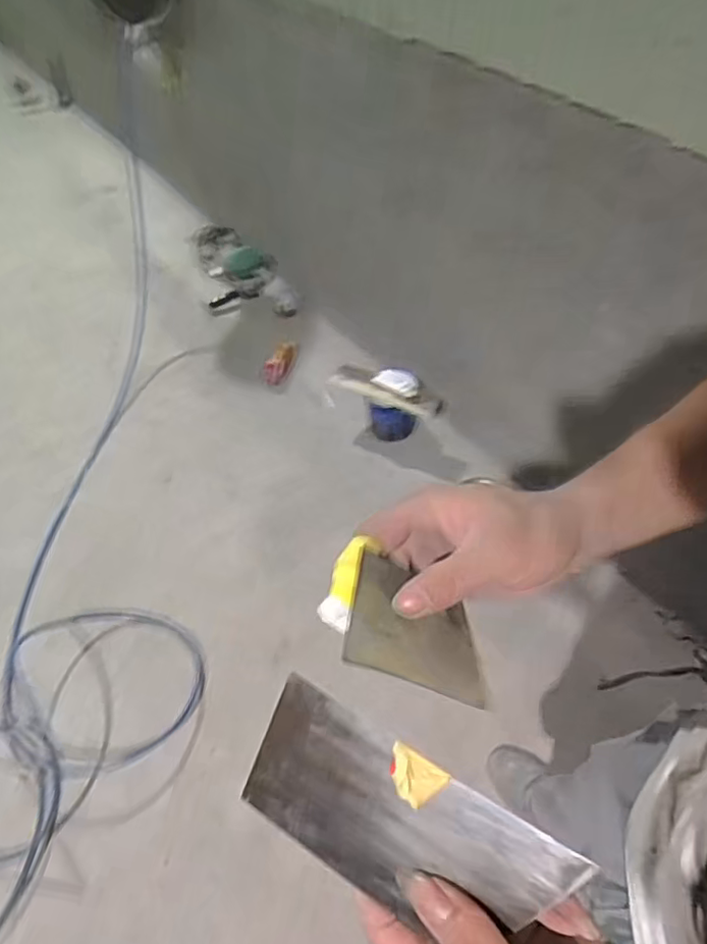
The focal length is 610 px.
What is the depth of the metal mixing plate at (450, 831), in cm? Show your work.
Edges: (277, 700), (579, 891)
True size ≈ 15.9 cm
Apparent size = √((579 − 277)² + (891 − 700)²) = 357 px
Distance from the camera = focal length × true size / apparent size = 610 × 15.9 / 357 = 27.2 cm
